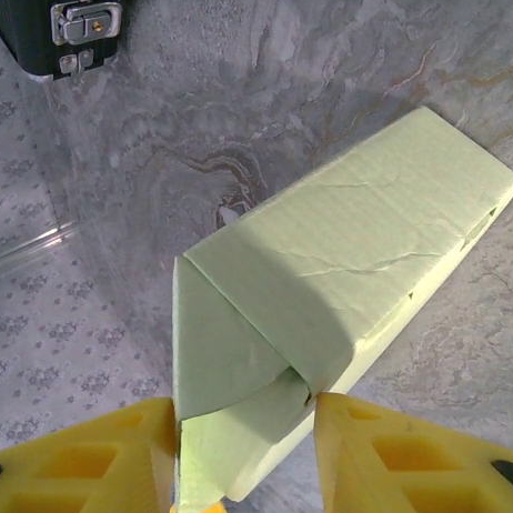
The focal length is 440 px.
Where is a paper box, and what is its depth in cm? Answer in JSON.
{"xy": [293, 297], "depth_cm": 9.7}
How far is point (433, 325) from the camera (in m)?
0.189
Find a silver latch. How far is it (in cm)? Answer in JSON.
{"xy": [93, 19], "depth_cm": 23.9}
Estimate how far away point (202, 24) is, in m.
0.215
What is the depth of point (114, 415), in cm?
8.1
